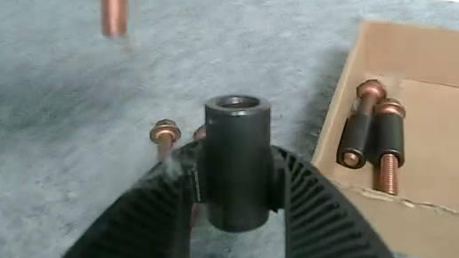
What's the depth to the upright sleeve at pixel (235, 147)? Maybe 10.8 centimeters.
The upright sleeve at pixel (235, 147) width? About 2.1 centimeters across.
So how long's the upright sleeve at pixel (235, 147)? 3.9 centimeters or so.
